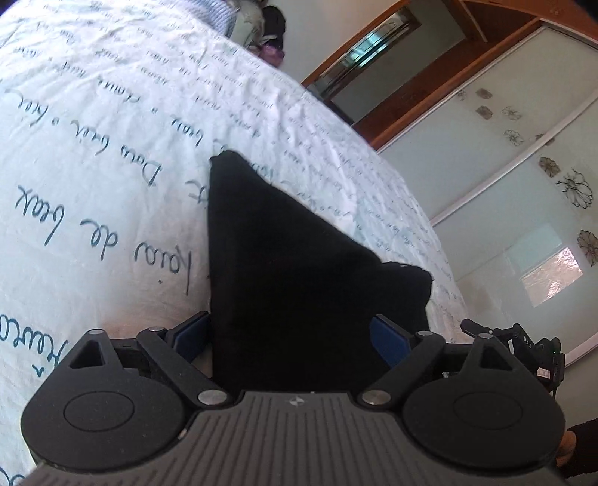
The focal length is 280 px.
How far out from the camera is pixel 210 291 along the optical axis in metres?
0.15

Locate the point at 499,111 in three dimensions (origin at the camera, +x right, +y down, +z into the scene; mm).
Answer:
(1006, -688, 964)

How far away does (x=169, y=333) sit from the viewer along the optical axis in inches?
3.89

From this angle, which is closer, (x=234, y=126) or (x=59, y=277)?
(x=59, y=277)

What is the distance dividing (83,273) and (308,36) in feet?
8.50

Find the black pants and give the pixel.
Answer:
[295,268]

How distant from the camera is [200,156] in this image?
20.2cm

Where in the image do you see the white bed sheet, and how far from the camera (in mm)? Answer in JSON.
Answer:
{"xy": [93, 157], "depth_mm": 130}

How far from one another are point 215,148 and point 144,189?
9.1 cm

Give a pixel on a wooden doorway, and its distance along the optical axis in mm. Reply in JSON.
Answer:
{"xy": [377, 66], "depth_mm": 3320}

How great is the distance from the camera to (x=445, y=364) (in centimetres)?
8.0

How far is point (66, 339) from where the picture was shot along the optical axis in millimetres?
80

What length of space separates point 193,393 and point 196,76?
1.113 feet

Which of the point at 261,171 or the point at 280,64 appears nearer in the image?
the point at 261,171

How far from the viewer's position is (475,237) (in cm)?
88.2

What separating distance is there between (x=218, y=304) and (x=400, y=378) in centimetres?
10.0

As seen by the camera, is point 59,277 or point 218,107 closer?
point 59,277

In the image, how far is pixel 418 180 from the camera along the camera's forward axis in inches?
49.81

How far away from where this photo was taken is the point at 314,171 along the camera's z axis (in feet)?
1.13

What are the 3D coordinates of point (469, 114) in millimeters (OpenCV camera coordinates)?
(914, -712, 1117)
